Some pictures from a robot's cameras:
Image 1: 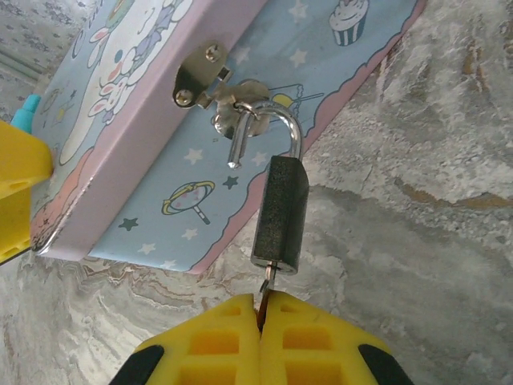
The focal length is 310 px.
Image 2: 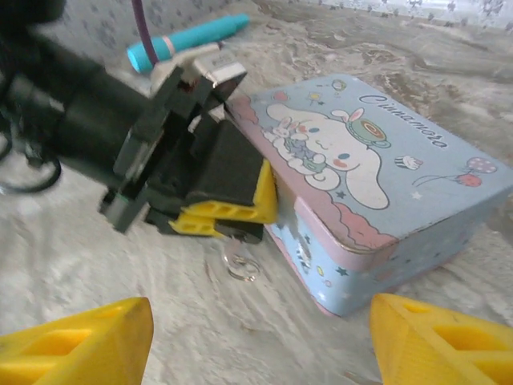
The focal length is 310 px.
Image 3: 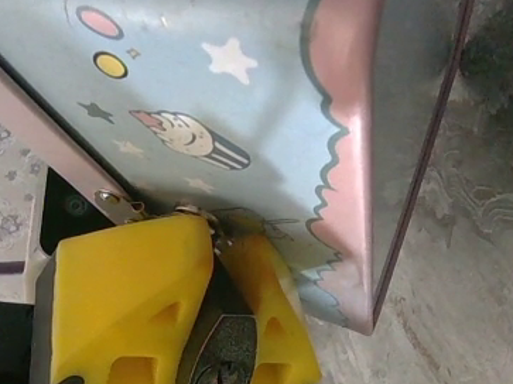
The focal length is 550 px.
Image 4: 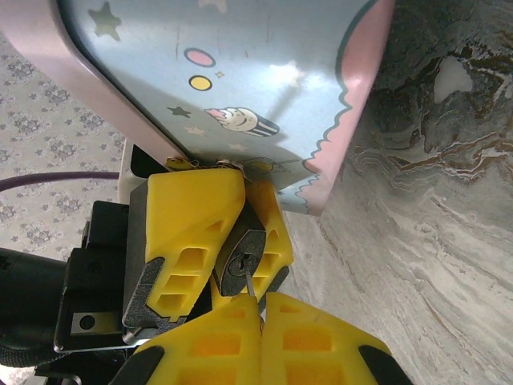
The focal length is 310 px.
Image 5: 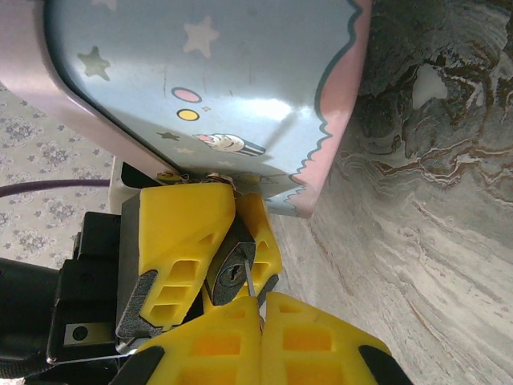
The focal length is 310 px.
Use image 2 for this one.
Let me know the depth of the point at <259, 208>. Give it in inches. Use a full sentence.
The distance from the camera to the point at <259, 208> is 7.1 in.
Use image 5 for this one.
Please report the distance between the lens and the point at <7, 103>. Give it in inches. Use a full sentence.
The distance from the camera to the point at <7, 103> is 25.1 in.
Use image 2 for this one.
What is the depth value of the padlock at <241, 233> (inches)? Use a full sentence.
The padlock at <241, 233> has a depth from the camera of 7.7 in.
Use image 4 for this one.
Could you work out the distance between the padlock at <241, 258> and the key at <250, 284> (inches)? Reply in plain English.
Straight-line distance, the padlock at <241, 258> to the key at <250, 284>: 0.5 in.
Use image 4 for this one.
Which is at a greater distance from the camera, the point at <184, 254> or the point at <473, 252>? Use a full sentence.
Measured from the camera, the farther of the point at <184, 254> and the point at <473, 252> is the point at <473, 252>.
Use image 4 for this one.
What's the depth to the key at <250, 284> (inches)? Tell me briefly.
The key at <250, 284> is at a depth of 4.5 in.
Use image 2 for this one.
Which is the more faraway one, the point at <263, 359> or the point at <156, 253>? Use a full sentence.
Between the point at <263, 359> and the point at <156, 253>, the one lying at greater depth is the point at <156, 253>.
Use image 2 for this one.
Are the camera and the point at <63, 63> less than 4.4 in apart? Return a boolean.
false
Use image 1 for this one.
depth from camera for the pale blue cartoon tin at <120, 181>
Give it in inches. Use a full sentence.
From the look of it, the pale blue cartoon tin at <120, 181> is 4.1 in from the camera.
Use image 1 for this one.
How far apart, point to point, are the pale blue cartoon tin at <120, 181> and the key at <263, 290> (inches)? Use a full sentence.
The vector from the pale blue cartoon tin at <120, 181> to the key at <263, 290> has a length of 2.3 in.
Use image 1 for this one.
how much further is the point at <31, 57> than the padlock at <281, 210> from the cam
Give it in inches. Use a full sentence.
Measured from the camera, the point at <31, 57> sits behind the padlock at <281, 210> by 23.8 in.
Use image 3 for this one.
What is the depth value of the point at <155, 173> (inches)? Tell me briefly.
The point at <155, 173> sits 4.2 in from the camera.
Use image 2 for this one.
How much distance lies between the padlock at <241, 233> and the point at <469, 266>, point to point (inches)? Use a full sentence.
distance from the padlock at <241, 233> to the point at <469, 266> is roughly 6.7 in
